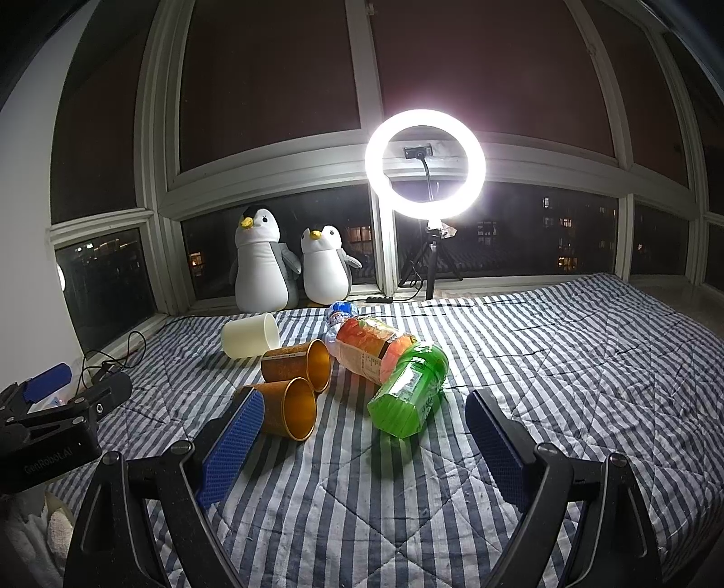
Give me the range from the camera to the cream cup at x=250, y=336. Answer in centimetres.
~48 cm
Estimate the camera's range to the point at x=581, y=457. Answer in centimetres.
~21 cm
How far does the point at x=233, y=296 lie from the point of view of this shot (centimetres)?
~88 cm
